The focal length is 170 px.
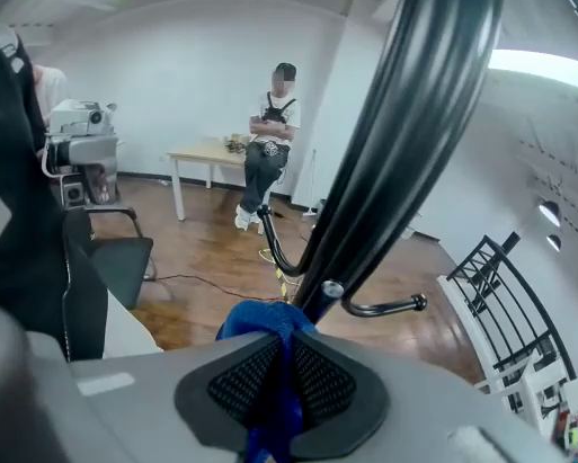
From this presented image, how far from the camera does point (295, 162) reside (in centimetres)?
231.1

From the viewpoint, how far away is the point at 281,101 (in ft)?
4.267

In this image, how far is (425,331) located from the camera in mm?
1291

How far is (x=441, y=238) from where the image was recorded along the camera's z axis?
3.285m

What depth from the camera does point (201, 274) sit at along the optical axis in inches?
49.10

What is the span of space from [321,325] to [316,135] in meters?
2.078

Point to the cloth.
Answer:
[261,326]

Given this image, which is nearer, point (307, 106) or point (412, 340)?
point (412, 340)

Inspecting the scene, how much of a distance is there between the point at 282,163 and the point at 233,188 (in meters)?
1.317

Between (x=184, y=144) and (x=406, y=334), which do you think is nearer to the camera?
(x=406, y=334)

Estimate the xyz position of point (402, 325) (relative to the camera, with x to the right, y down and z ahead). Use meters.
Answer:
(1.113, 0.887, 1.317)

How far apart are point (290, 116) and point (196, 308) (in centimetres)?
172.9

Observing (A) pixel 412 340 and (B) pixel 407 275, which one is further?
(B) pixel 407 275

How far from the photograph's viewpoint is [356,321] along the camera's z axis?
1.255m

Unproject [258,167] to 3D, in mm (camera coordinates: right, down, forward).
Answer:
(-239, -511, 1304)

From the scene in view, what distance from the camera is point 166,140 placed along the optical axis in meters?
1.956

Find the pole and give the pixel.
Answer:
[399, 143]

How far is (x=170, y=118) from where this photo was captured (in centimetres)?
180.8

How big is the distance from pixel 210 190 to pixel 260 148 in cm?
133.5
